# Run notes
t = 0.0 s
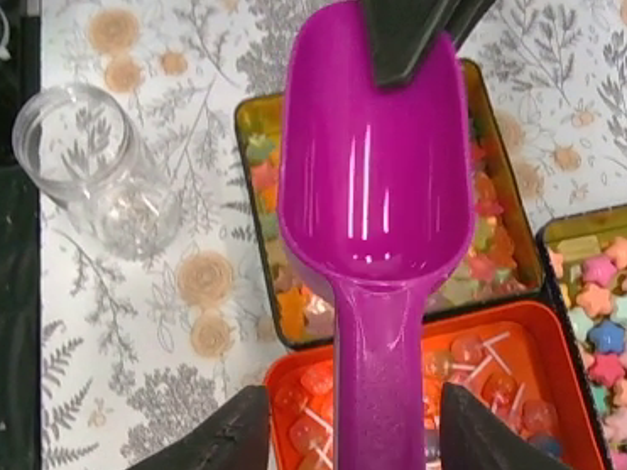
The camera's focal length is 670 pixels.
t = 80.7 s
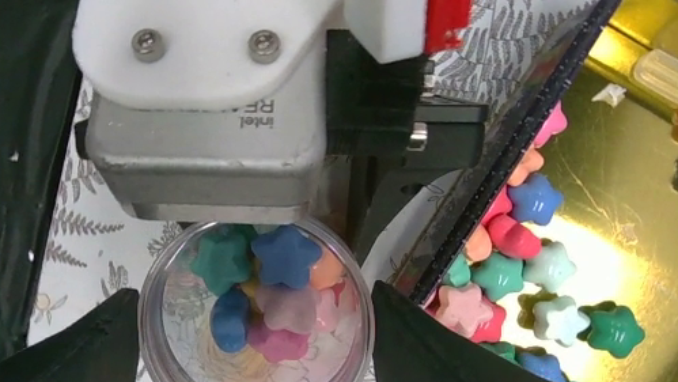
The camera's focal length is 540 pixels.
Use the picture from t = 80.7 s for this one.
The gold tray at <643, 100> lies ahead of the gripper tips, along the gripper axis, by 0.118 metres.
